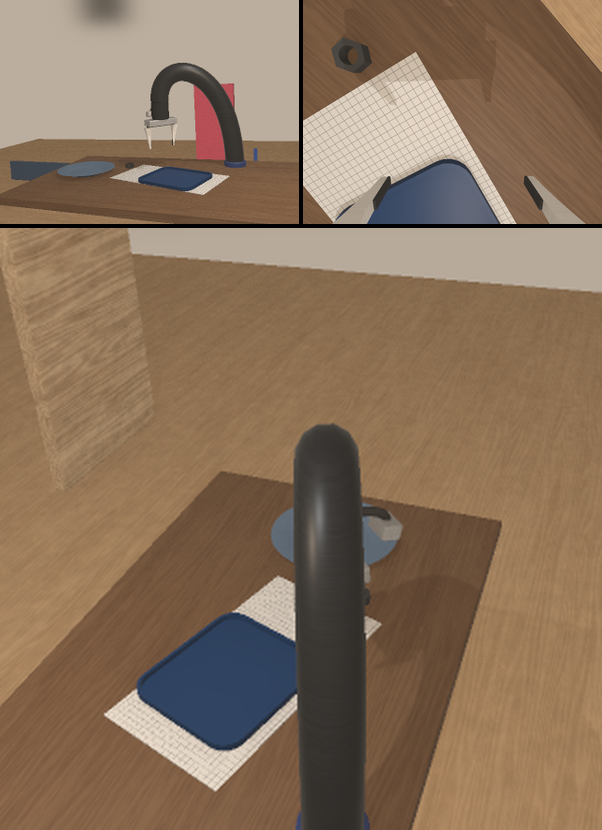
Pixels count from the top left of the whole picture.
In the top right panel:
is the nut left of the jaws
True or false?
True.
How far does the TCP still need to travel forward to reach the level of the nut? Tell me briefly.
Close to 8.4cm.
